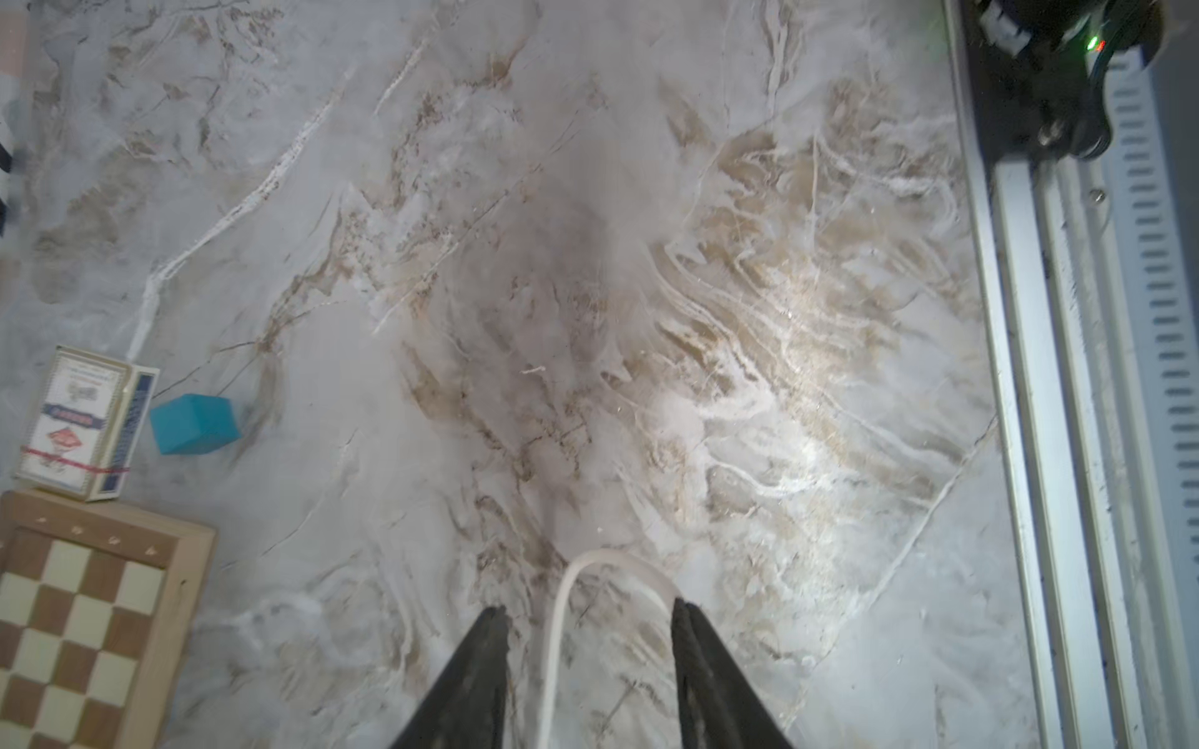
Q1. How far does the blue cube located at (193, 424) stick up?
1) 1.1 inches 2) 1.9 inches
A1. 1)

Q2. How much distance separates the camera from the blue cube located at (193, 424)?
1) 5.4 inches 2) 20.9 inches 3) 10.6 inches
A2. 3)

